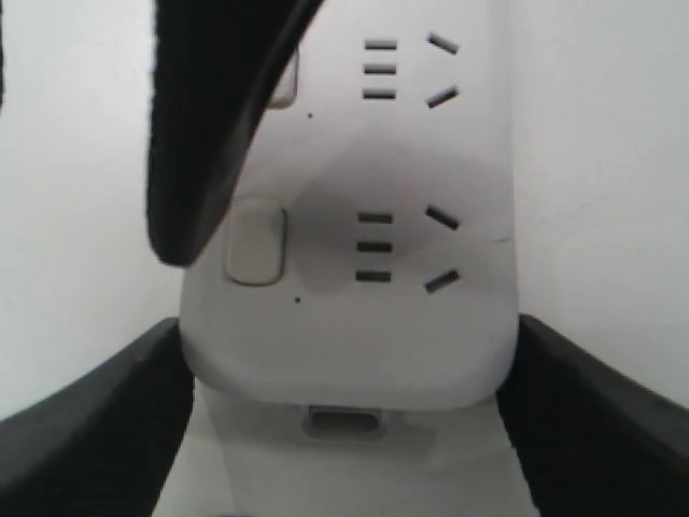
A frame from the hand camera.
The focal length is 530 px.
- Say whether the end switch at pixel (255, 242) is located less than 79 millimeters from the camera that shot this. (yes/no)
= No.
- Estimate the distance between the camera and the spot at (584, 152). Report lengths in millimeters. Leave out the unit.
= 148
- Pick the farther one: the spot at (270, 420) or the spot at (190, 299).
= spot at (270, 420)
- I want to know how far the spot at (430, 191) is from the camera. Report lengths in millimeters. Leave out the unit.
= 109
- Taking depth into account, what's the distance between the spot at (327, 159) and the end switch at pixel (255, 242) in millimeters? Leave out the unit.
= 23
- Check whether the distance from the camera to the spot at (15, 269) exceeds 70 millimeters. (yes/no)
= Yes.
